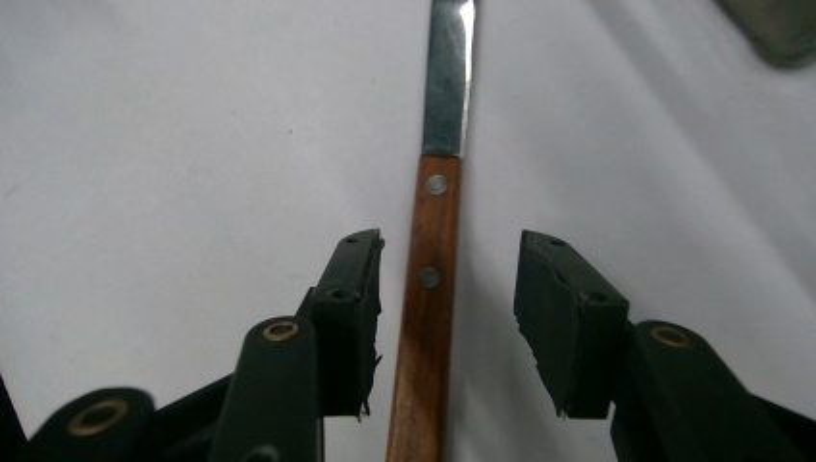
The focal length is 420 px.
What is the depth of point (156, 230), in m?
0.141
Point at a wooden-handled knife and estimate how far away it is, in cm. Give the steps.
Location: (424, 357)
Edge pixels: (411, 229), (457, 233)
Size in pixels = √((457 - 411)² + (233 - 229)²) = 46 px
True size ≈ 1.3 cm
Distance from the camera = focal length · true size / size in pixels = 420 · 1.3 / 46 = 11.9 cm
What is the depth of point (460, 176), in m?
0.122
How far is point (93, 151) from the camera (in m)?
0.147
